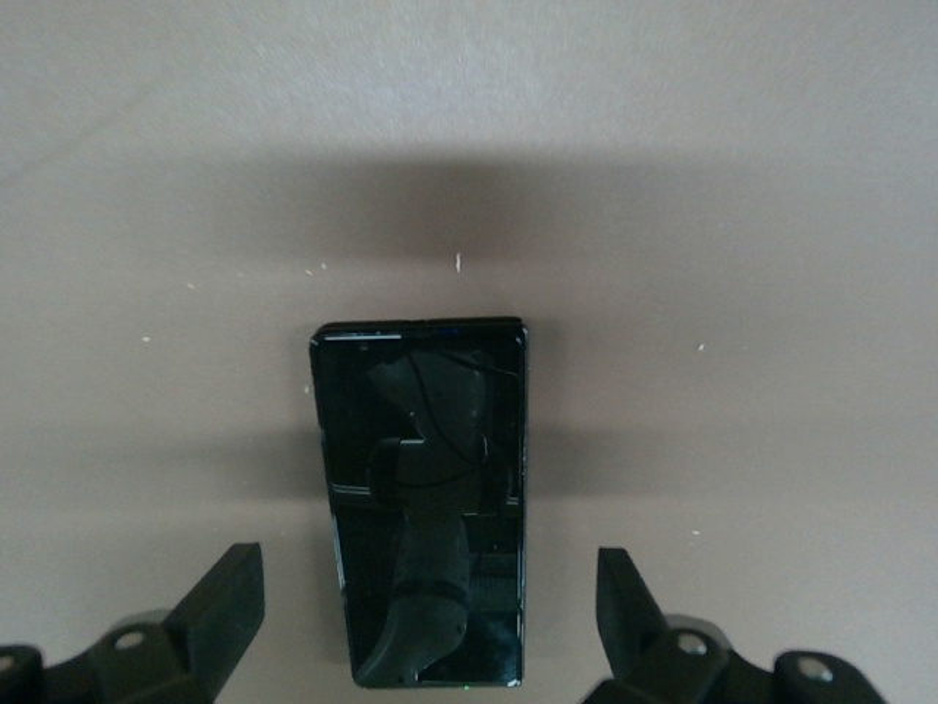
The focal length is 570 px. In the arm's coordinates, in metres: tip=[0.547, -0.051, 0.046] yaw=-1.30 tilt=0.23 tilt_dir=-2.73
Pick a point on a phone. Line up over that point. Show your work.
Phone: pixel (421, 399)
Spot straight below the gripper: (437, 484)
Offset right in the image ≈ -0.004 m
Offset up in the image ≈ 0.033 m
Image right, in the arm's axes = (cos(yaw), sin(yaw)) = (cos(-1.30), sin(-1.30)) = (0.267, -0.964)
Image up, in the arm's axes = (-sin(yaw), cos(yaw)) = (0.964, 0.267)
Move = offset right · image right + offset up · image up = -0.004 · (0.267, -0.964) + 0.033 · (0.964, 0.267) = (0.031, 0.013) m
Goal = tip + move = (0.547, -0.051) + (0.031, 0.013) = (0.578, -0.038) m
Distance to move = √(0.031² + 0.013²) = 0.034 m
Lined up already (within 0.02 m)? 0.034 ≥ 0.02, so no
